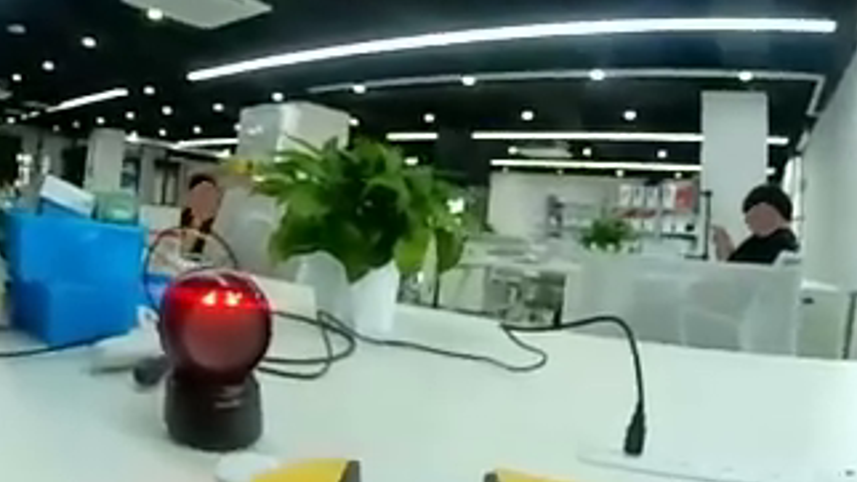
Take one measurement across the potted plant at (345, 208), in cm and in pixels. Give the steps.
True span ≈ 28.4 cm
Edge pixels: (286, 151), (412, 273)
Span in pixels = √((412 - 286)² + (273 - 151)²) = 175 px
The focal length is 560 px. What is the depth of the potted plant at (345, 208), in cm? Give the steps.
Depth = focal length · true span / span in pixels = 560 · 28.4 / 175 = 90.9 cm
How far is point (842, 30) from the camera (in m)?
3.485
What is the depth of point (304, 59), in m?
4.778
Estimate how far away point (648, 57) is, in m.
4.516
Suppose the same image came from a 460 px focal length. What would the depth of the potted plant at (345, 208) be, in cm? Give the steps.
Depth = focal length · true span / span in pixels = 460 · 28.4 / 175 = 74.7 cm
